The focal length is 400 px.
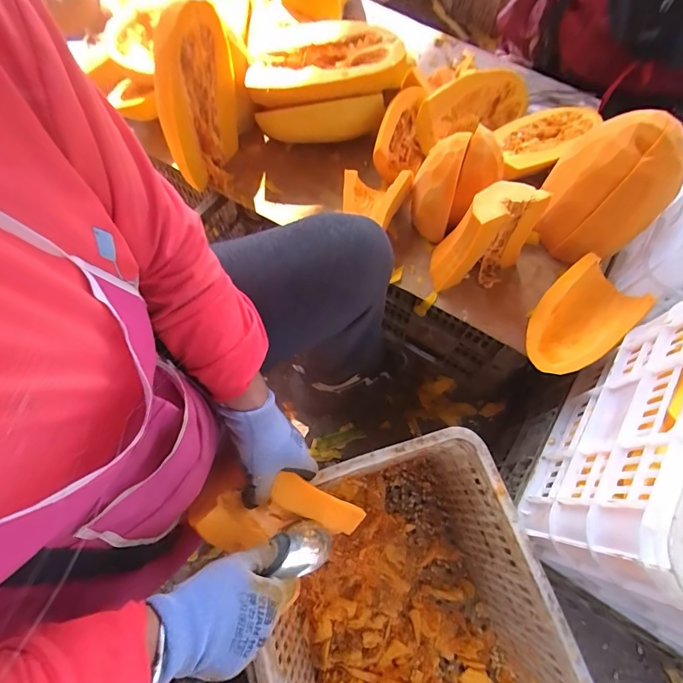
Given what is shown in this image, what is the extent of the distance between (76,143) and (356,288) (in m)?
0.284

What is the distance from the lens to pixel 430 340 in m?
0.793

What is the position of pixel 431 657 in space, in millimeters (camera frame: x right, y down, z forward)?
(154, 538, 669)

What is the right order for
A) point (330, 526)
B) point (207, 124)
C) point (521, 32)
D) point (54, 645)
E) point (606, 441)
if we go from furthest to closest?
1. point (521, 32)
2. point (207, 124)
3. point (330, 526)
4. point (606, 441)
5. point (54, 645)

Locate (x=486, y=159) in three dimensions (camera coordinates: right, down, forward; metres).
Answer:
(0.210, -0.261, 0.570)

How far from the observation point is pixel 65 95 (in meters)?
0.222

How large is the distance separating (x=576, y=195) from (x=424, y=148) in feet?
0.856

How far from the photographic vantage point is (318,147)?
0.726m

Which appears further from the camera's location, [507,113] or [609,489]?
[507,113]

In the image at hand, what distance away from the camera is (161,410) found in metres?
0.368

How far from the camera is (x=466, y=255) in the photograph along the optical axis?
561mm

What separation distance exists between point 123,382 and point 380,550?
0.589 meters

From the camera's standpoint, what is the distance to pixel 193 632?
1.112ft

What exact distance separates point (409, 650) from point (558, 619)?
1.014 feet

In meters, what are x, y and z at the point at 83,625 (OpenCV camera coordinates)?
(-0.194, 0.215, 0.312)

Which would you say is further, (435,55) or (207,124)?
(435,55)

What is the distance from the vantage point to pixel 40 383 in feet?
0.756

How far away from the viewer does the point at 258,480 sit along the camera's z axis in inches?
17.04

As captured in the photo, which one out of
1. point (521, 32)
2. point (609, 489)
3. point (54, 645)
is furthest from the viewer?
point (521, 32)

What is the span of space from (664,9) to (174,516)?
3.636 ft

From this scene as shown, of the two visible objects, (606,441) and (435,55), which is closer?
(606,441)

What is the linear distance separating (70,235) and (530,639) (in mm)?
721

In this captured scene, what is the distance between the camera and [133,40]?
0.706 m
